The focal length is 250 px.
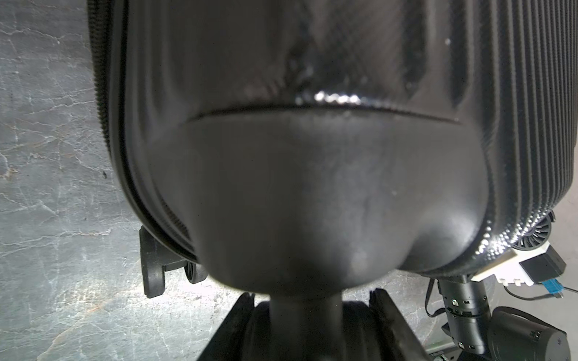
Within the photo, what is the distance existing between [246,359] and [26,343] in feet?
0.926

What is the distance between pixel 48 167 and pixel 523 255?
1.575 feet

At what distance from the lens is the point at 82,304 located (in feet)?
0.822

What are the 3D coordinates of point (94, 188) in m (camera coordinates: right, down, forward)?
(-0.177, 0.006, 0.246)

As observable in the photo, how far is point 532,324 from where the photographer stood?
269 mm

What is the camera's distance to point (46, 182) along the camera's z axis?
0.232 metres

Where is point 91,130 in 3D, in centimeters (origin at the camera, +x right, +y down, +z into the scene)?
(-17.8, -4.4, 24.1)

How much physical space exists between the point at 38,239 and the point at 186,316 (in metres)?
0.149

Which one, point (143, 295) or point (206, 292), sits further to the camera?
point (206, 292)

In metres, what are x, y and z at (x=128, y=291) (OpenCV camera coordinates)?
(-0.157, 0.102, 0.264)

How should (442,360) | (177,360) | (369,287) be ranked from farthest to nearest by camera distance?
(442,360), (369,287), (177,360)

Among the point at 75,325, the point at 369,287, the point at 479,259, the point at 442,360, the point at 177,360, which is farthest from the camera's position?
the point at 442,360

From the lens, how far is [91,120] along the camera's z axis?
240mm

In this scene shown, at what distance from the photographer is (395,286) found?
0.437m

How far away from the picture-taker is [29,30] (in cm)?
21.9

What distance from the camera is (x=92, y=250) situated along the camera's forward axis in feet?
0.818

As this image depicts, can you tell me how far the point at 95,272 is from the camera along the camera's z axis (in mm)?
252

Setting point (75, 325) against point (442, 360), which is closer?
point (75, 325)

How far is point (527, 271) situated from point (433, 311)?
25.2 centimetres

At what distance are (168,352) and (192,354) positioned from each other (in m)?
0.025

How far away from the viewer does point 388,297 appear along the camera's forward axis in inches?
3.40

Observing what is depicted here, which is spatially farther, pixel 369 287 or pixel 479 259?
pixel 369 287

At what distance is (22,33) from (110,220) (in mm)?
158
